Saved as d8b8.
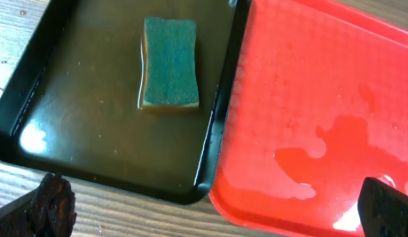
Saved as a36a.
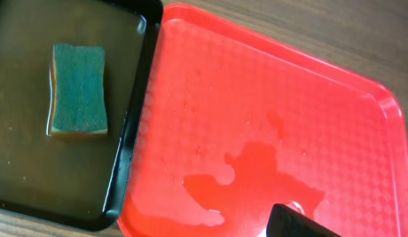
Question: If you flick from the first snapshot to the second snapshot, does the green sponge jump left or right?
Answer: left

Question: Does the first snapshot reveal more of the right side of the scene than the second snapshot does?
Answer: no

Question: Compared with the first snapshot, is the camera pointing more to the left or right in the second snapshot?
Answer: right

